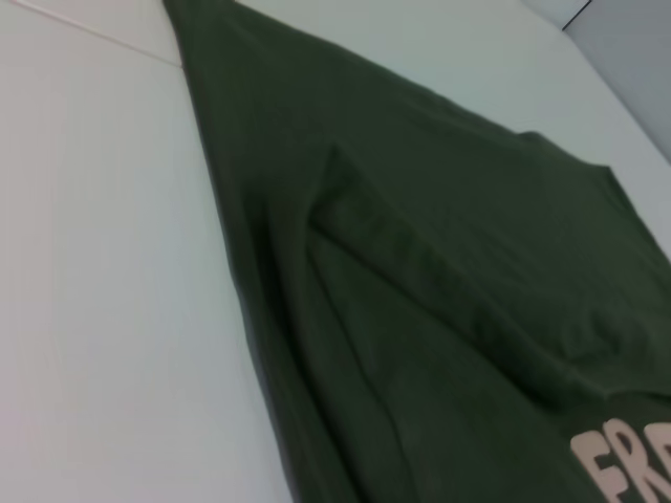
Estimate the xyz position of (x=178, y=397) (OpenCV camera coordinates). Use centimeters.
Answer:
(-4.9, 4.7, 21.1)

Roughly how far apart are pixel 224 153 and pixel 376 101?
0.599 feet

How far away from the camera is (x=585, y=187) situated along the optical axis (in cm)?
62.5

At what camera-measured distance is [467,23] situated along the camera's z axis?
762 millimetres

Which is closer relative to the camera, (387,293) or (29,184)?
(29,184)

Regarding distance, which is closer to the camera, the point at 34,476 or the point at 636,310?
the point at 34,476

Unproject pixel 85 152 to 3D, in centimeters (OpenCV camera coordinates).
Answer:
(-9.7, -4.1, 25.8)

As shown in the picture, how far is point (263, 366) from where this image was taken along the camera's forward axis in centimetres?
24.2

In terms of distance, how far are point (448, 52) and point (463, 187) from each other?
0.803 feet

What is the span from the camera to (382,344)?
0.280 meters

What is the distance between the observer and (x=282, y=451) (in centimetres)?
22.2

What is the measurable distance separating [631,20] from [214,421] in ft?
3.495

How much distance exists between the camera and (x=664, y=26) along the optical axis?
3.251ft

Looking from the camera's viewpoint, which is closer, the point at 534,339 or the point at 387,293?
the point at 387,293

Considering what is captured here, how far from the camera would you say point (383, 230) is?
319 mm

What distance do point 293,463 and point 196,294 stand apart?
2.86 inches

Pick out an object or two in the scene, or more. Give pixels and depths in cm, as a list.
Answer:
- side hem [257, 314]: 25.6 cm

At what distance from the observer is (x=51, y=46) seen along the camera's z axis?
0.287 m
